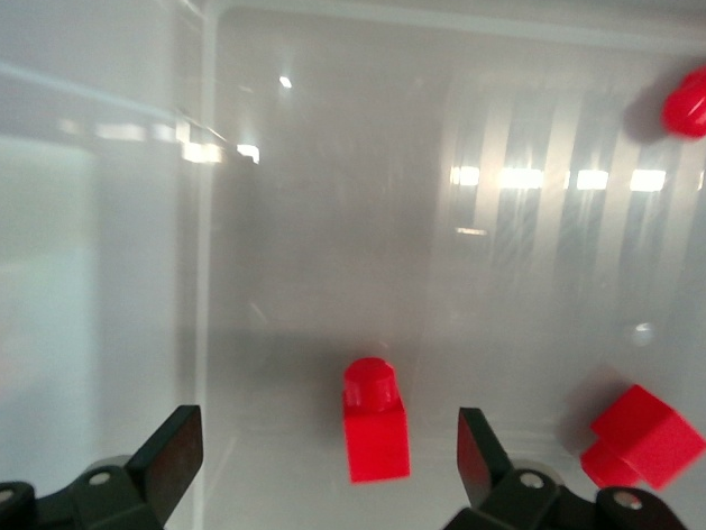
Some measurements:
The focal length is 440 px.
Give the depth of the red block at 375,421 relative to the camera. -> 20.9 centimetres.
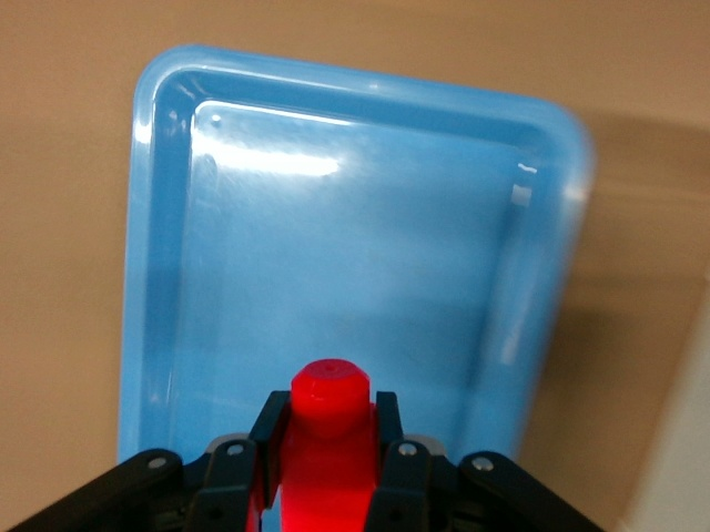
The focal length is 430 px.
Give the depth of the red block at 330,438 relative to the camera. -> 13.3 centimetres.
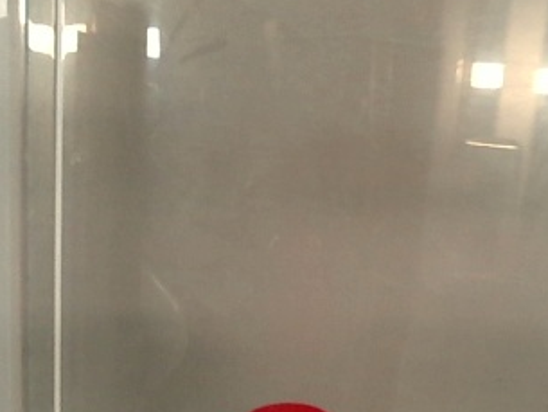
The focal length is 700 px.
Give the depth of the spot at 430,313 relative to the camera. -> 24.3 centimetres.
